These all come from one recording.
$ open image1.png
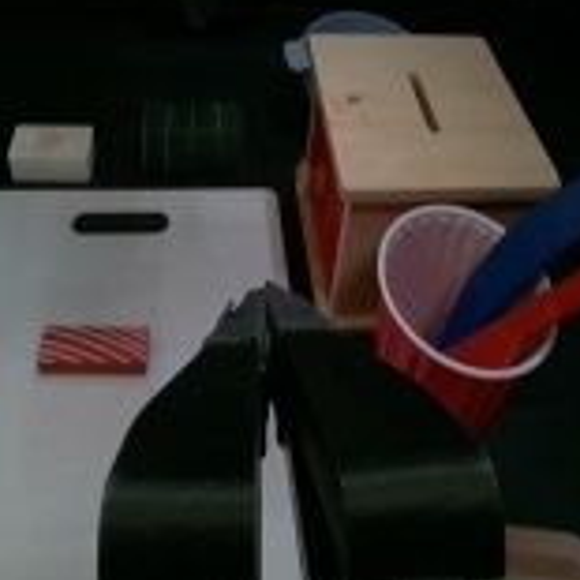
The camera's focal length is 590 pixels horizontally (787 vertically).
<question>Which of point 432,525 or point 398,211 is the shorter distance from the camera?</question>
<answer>Point 432,525</answer>
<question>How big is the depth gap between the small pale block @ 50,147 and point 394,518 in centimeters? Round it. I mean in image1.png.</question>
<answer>46 centimetres</answer>
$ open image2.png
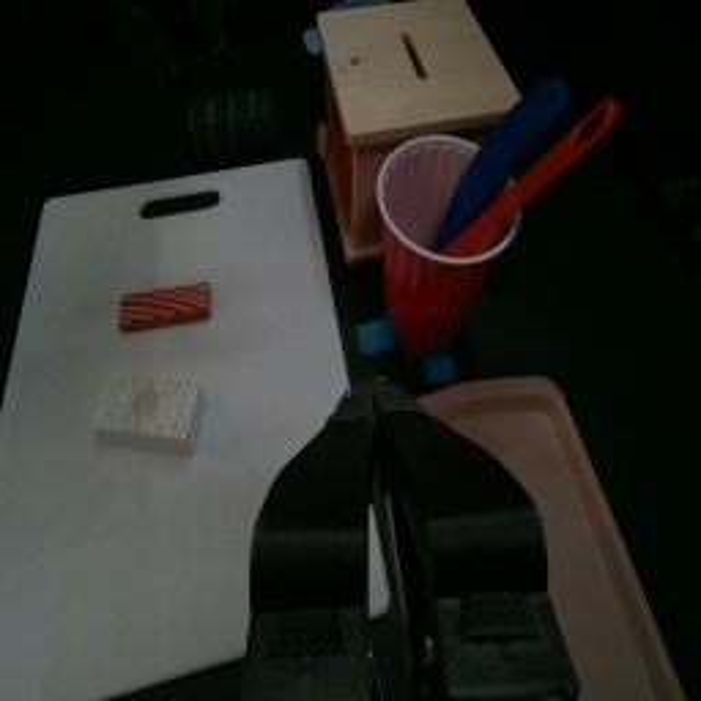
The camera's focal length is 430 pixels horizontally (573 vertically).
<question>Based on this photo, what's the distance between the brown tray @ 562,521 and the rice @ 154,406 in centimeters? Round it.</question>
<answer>32 centimetres</answer>
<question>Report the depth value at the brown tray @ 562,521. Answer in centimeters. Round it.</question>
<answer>31 centimetres</answer>
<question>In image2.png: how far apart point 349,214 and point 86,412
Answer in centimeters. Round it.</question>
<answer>26 centimetres</answer>
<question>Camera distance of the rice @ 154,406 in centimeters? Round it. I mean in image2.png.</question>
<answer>35 centimetres</answer>
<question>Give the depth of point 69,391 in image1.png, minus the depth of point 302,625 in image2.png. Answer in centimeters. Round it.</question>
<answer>34 centimetres</answer>
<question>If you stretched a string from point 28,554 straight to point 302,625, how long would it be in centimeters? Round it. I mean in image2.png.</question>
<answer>33 centimetres</answer>
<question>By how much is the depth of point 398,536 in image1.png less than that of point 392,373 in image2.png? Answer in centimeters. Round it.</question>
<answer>30 centimetres</answer>
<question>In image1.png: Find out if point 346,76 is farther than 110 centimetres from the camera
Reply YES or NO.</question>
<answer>NO</answer>
